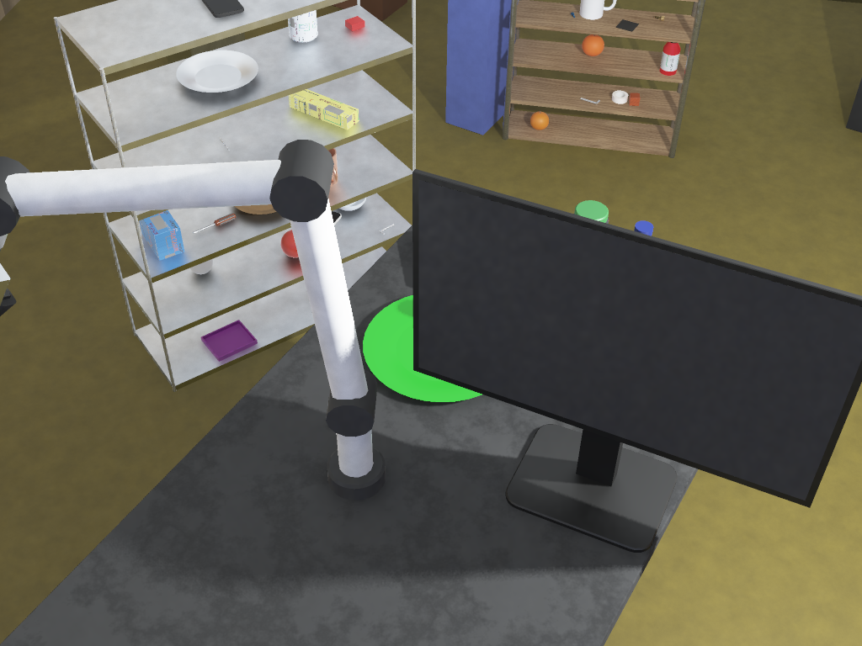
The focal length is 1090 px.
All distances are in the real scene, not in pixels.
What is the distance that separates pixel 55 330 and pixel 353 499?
173.4 centimetres

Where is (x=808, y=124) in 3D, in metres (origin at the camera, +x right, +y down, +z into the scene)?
(1.314, -0.693, 3.789)

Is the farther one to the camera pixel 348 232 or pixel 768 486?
pixel 348 232

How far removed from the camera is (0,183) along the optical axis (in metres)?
1.246

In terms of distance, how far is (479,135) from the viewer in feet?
12.208

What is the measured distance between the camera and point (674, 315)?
4.309 ft

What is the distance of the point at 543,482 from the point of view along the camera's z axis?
1.589 metres

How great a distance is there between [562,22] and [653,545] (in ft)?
7.476

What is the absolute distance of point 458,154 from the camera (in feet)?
11.945

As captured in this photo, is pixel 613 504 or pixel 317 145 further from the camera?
pixel 613 504

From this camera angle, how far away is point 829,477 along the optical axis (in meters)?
2.664

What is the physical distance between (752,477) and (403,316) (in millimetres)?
659

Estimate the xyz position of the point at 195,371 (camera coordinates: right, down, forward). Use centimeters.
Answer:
(-62.3, 12.8, 288.4)

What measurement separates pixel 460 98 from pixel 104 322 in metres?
1.411

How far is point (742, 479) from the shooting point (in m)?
1.443

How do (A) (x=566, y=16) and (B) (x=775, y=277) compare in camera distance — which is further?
(A) (x=566, y=16)

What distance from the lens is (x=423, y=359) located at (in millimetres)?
1571

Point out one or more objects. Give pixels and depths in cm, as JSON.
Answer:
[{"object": "monitor", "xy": [628, 356], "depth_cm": 139.0}]
